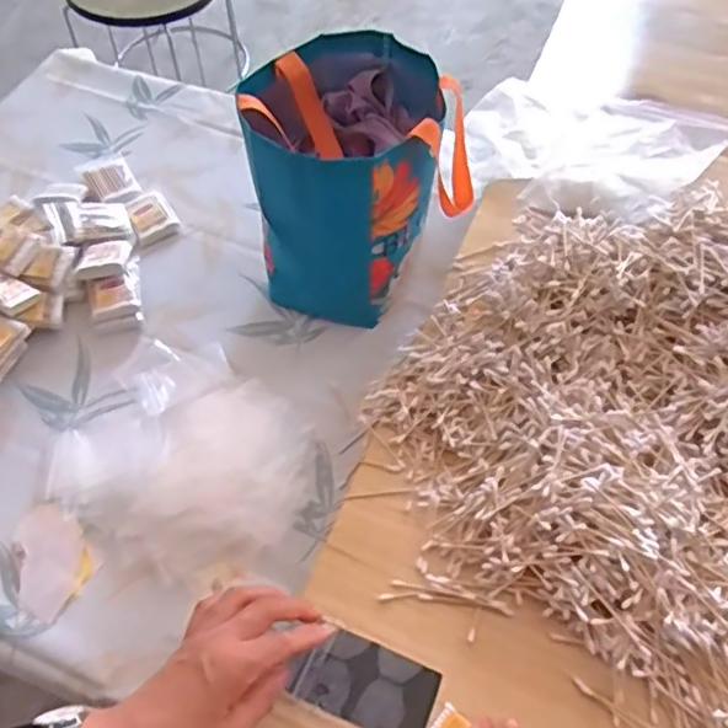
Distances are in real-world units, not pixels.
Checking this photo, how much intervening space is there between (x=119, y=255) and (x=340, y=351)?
1.002 ft

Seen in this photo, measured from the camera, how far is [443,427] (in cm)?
69.1

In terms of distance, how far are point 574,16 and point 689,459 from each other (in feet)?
2.756

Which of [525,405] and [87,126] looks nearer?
[525,405]

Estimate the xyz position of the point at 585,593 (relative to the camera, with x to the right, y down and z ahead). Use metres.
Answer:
(0.181, 0.187, 0.582)

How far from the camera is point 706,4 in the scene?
119.8 centimetres

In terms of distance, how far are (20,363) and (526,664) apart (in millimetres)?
639

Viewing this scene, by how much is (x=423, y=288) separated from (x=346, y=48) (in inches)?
11.93

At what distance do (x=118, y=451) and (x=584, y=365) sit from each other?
1.609 feet

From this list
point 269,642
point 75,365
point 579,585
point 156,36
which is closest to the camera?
point 269,642

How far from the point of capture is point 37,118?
44.24 inches

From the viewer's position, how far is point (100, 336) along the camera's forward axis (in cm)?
85.3

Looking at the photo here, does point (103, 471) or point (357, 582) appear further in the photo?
point (103, 471)

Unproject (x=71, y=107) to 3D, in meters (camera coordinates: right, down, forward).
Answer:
(-0.458, -0.402, 1.120)

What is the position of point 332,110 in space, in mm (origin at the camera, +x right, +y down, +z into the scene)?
(-36, -292, 823)

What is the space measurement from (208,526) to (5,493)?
0.238 metres

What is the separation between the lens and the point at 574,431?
632mm

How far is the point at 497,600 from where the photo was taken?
61.0 cm

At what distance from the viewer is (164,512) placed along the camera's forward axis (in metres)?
0.696

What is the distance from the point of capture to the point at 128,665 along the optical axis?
645 millimetres

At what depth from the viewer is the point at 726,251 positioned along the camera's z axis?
73.3 cm

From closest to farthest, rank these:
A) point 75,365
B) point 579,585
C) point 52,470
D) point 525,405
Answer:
point 579,585 → point 525,405 → point 52,470 → point 75,365

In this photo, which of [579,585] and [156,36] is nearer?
[579,585]
